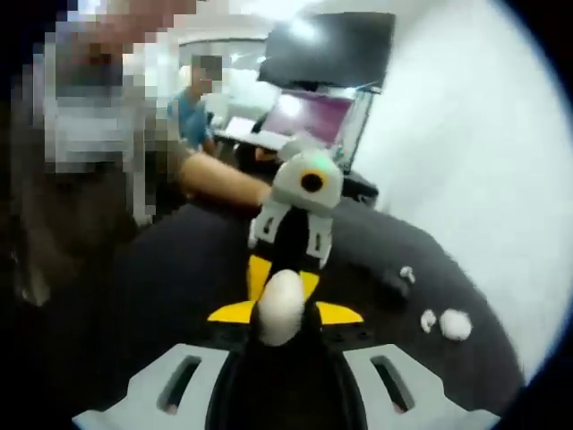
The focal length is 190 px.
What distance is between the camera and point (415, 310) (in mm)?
187

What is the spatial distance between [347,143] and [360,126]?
27.9 cm

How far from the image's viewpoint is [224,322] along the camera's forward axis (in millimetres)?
79

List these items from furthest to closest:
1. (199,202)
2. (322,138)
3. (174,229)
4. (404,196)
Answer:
1. (404,196)
2. (322,138)
3. (199,202)
4. (174,229)

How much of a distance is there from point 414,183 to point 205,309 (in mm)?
988

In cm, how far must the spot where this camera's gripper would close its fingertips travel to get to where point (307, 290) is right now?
3.9

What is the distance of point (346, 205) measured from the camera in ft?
1.851

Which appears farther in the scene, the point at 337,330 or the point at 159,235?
the point at 159,235

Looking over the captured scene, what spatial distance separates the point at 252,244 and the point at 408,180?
97.1cm

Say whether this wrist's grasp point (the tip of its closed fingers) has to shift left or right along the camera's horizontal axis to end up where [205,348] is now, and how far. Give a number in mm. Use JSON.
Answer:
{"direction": "left", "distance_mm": 42}

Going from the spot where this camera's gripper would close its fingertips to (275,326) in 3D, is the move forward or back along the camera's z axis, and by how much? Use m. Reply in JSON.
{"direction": "back", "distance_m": 0.021}

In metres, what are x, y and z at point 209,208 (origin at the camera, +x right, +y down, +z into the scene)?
(-0.132, -0.013, 0.305)

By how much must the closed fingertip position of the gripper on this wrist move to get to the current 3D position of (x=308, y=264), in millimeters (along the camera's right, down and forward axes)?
(11, -6, 58)

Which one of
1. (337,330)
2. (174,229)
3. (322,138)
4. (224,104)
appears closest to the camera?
(337,330)

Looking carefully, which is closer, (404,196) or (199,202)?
(199,202)

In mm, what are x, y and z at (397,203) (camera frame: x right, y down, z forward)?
(615, -68, 926)

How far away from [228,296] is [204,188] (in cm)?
22.9

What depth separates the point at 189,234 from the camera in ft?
0.736

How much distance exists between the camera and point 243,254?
22.1 cm

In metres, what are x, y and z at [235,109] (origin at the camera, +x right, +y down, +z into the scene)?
(-0.690, -1.427, 2.192)

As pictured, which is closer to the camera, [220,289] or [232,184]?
[220,289]

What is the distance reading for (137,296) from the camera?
0.115m

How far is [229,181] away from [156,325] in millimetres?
261

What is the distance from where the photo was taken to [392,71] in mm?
1255

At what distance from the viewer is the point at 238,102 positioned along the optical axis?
215.3 cm

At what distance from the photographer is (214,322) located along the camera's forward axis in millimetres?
77

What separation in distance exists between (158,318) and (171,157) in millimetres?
307
